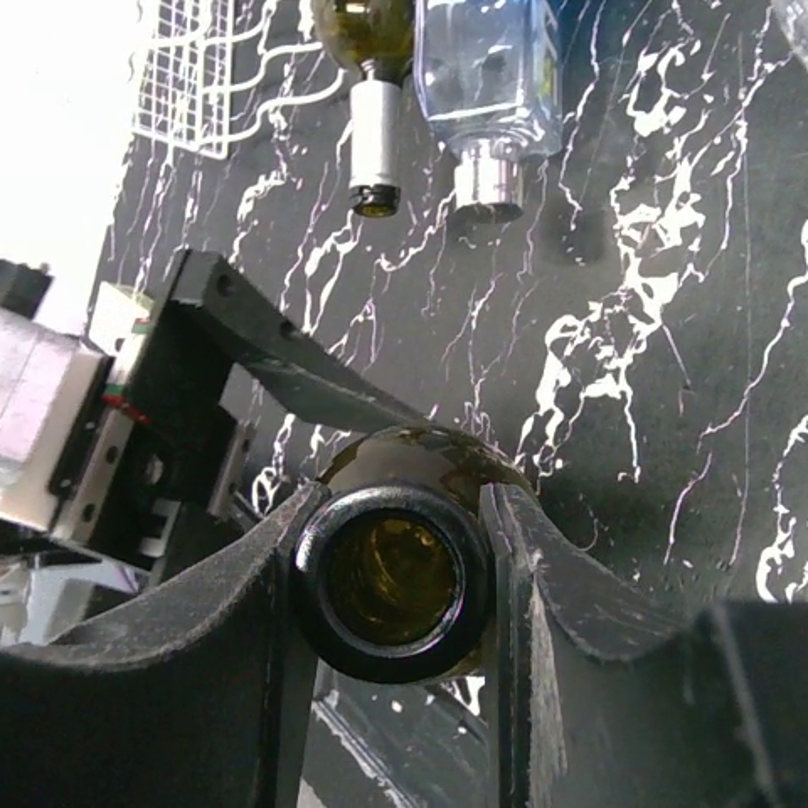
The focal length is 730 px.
Prompt: If you set aside whichever of the silver cap at x=489, y=175 and the dark bottle at x=394, y=579 is farther from the camera, is the silver cap at x=489, y=175 what remains?
Response: No.

Prompt: For the silver cap at x=489, y=175 and the dark bottle at x=394, y=579 to be equally far from the camera by moving only the dark bottle at x=394, y=579, should the dark bottle at x=394, y=579 go away from the camera or toward the camera?
Response: Away from the camera.

Prompt: Suppose you tipped the photo onto its side so its top edge faced right. Which of the blue bottle at x=489, y=41 or the dark bottle at x=394, y=579 would sit nearer the right edge?
Response: The blue bottle.

